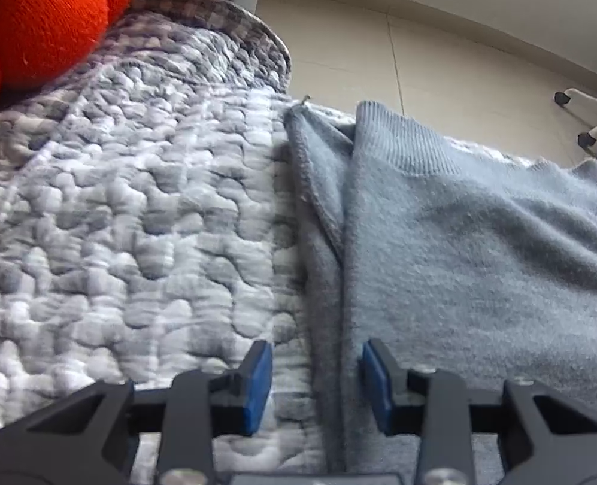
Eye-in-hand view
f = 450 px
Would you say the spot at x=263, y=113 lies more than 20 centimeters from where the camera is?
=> yes
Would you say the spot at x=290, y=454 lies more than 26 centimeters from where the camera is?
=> no
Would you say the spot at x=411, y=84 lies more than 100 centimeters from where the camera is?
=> yes
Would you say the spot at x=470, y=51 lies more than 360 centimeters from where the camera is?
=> no
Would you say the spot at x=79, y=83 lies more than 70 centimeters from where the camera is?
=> no
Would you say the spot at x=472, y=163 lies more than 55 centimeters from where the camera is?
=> no
